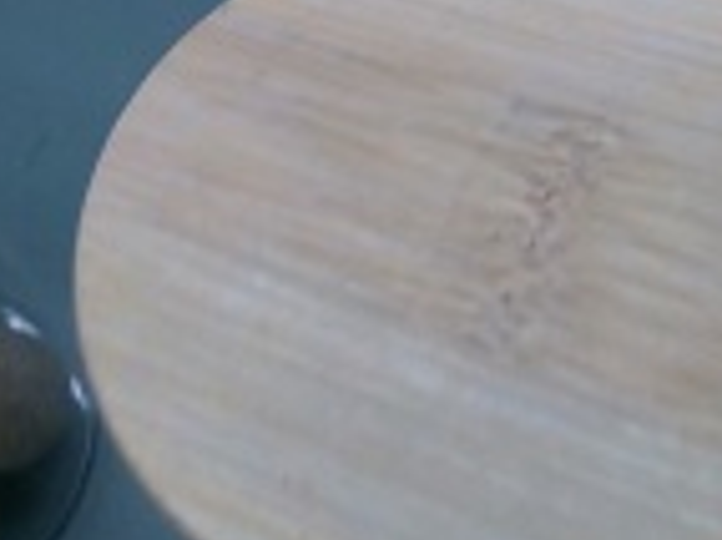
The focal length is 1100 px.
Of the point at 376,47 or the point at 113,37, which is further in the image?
the point at 113,37

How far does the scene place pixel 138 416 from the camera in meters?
0.080

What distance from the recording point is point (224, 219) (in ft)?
0.288

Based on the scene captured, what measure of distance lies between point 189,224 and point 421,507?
0.097 ft

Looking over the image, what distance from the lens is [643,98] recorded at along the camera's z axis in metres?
0.090

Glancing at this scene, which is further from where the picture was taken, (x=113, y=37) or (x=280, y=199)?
(x=113, y=37)

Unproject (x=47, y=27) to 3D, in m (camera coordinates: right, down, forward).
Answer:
(-0.064, -0.050, 0.219)

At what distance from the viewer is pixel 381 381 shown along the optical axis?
0.261ft

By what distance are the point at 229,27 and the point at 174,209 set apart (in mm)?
20

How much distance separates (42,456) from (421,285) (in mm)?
97

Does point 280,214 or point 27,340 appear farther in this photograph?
point 27,340

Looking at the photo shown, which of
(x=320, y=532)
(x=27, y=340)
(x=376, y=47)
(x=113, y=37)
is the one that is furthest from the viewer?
(x=113, y=37)

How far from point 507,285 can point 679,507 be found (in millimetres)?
20

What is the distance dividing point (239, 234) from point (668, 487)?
3.7 centimetres

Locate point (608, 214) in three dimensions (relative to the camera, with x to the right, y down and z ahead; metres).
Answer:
(0.018, -0.004, 0.085)

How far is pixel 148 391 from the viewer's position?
0.081 meters

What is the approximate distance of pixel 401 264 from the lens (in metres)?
0.084

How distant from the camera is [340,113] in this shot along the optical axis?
92 mm

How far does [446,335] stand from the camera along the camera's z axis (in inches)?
3.19

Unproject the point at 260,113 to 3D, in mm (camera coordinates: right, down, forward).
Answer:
(-9, -13, 93)

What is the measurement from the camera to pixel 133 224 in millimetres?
88

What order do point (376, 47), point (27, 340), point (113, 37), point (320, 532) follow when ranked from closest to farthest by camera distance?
point (320, 532) → point (376, 47) → point (27, 340) → point (113, 37)
